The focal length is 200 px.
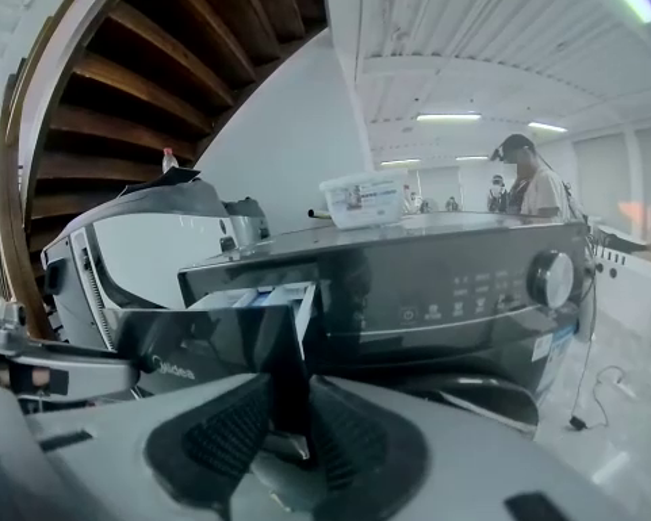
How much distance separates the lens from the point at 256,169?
4.895 feet

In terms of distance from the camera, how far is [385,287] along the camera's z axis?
0.201 meters

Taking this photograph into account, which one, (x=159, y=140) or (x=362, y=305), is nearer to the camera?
(x=362, y=305)

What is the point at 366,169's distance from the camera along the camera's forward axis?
1.624m

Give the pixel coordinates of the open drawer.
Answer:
[256, 302]

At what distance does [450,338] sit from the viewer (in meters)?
0.200

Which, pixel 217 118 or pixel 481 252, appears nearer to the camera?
pixel 481 252

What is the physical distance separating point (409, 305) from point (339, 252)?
88 millimetres

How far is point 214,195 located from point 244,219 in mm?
432

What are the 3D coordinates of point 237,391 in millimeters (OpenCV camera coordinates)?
(-38, 60, 76)

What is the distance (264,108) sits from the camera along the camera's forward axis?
1.392 m

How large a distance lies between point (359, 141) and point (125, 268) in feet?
5.679

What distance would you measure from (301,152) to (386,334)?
1620mm

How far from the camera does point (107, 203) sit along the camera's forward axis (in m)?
0.350

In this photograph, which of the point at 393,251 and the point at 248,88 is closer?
the point at 393,251

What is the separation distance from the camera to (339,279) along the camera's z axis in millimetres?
206

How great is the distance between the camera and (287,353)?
10.2 centimetres

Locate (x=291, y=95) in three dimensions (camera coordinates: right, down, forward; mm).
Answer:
(-222, -1324, 1396)
